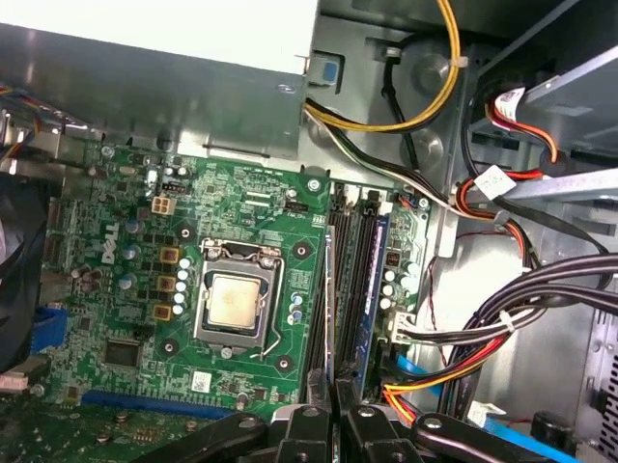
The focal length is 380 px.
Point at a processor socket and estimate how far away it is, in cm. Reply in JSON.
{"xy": [241, 272], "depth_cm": 24.2}
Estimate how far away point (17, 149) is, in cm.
19.6
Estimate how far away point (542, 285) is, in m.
0.197
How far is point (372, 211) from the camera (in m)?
0.235
